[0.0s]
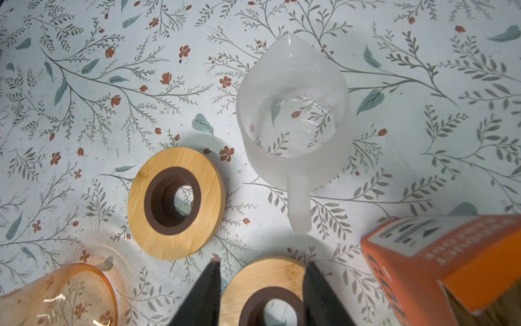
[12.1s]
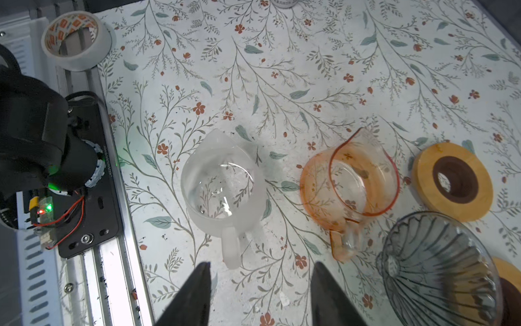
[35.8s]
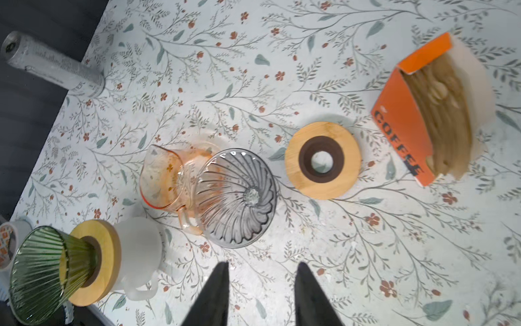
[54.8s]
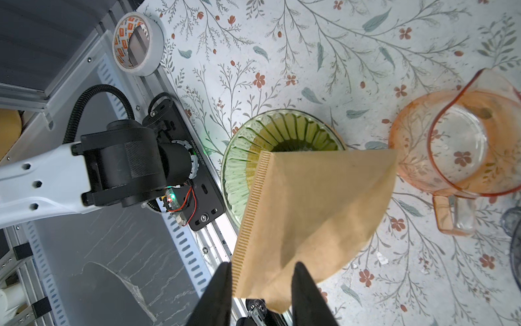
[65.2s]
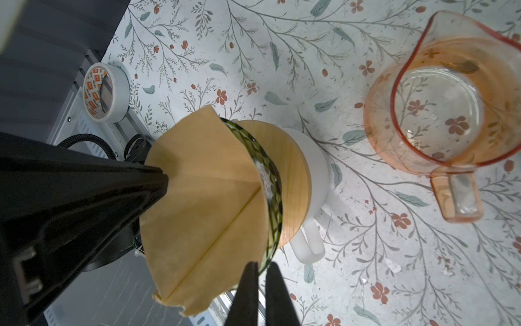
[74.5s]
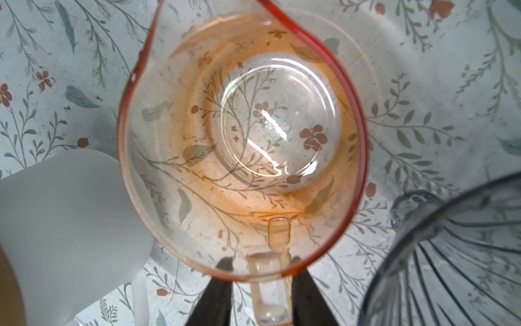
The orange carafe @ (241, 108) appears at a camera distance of 0.148 m.
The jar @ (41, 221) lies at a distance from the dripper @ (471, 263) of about 0.244 m.
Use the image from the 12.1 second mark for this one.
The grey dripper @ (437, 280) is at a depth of 0.267 m.
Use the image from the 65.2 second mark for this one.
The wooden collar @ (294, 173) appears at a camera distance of 0.158 m.
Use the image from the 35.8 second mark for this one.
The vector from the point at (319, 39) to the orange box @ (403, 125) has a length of 0.196 m.
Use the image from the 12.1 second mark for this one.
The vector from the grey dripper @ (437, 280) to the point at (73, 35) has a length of 0.632 m.
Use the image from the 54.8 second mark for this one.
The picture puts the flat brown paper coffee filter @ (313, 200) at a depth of 0.133 m.
